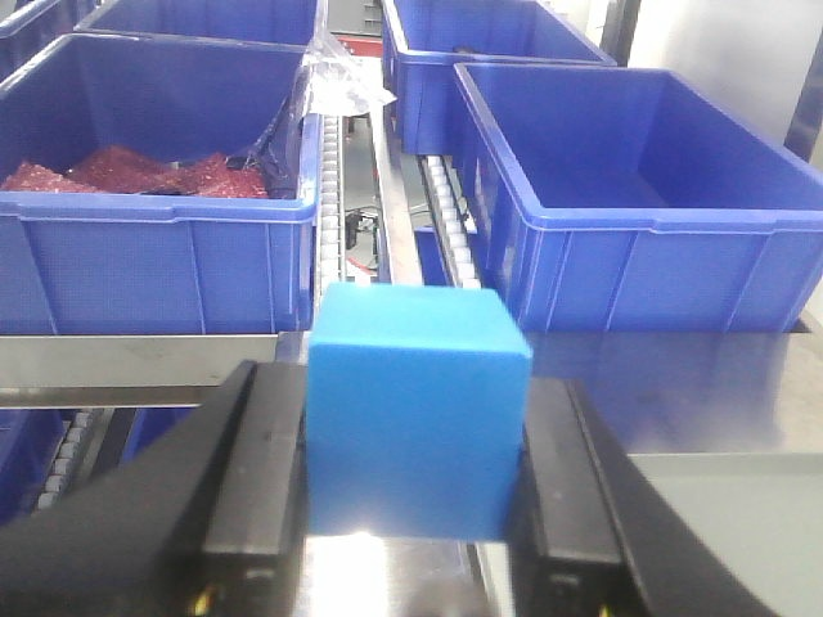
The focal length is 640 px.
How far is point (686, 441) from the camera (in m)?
0.53
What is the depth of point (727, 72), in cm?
103.9
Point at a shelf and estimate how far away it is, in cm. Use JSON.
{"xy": [130, 361], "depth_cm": 62.7}
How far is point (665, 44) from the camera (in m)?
1.26
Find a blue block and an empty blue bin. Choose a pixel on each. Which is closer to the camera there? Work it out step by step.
Blue block: pixel (418, 411), depth ≈ 9.6 cm
Empty blue bin: pixel (643, 193), depth ≈ 99.0 cm
Compare the depths: 9.6 < 99.0
Closer: blue block
